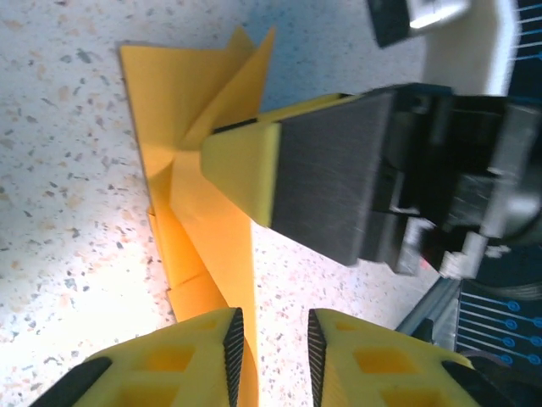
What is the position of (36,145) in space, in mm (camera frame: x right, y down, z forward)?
(-75, -18, 104)

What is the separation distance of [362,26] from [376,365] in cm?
25.2

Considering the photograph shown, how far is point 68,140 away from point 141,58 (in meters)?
0.042

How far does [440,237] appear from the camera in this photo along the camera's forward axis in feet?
0.380

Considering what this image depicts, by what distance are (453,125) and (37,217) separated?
14.0 cm

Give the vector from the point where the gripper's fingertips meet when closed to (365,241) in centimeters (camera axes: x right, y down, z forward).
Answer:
(3.2, -2.1, 2.3)

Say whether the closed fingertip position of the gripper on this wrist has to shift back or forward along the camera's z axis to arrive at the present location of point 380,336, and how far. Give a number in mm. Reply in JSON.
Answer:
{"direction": "back", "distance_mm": 22}

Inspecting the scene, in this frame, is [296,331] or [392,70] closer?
[296,331]

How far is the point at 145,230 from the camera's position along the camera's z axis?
0.136m

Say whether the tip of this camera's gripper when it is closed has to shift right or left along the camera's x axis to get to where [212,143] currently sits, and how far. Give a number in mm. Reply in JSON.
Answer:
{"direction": "left", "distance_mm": 23}

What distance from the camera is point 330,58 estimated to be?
0.735 feet

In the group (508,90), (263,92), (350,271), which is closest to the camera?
(263,92)

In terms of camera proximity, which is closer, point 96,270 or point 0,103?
point 0,103

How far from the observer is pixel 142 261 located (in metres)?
0.136

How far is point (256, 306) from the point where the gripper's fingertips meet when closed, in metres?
0.103

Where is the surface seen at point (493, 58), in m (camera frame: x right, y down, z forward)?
(0.078, -0.050, 0.114)

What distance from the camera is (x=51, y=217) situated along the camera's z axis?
0.360 ft

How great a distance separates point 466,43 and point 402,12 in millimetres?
27

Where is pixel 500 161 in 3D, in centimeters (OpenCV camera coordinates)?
(6.7, -1.2, 9.5)

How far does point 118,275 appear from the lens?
0.424ft

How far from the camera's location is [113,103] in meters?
0.121

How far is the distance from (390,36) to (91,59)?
118mm

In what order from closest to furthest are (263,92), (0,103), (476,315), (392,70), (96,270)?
(0,103) < (96,270) < (263,92) < (392,70) < (476,315)

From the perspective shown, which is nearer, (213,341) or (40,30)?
(213,341)

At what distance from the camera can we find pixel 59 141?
4.29 inches

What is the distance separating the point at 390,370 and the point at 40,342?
0.113 metres

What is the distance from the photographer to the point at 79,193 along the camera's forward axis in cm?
11.5
